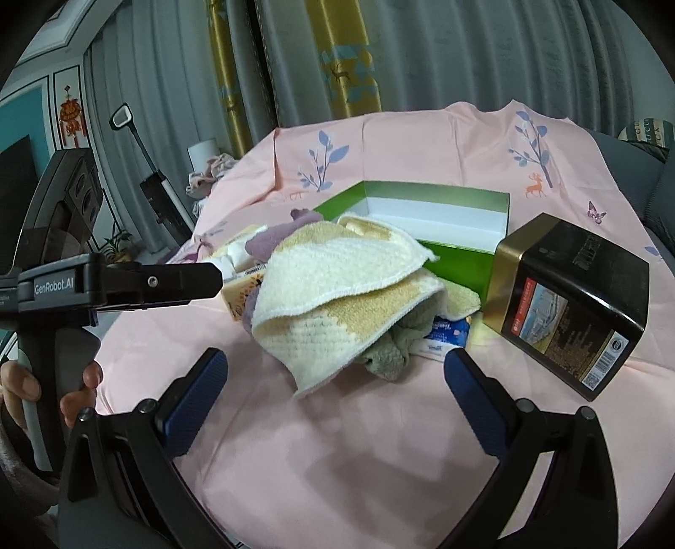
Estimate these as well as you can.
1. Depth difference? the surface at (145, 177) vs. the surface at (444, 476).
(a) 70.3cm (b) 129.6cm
b
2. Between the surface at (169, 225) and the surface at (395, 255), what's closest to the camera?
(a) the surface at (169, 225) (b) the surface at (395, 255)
b
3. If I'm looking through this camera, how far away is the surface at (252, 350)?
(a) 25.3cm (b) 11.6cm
a
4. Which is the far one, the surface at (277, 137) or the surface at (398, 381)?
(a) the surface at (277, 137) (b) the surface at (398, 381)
a
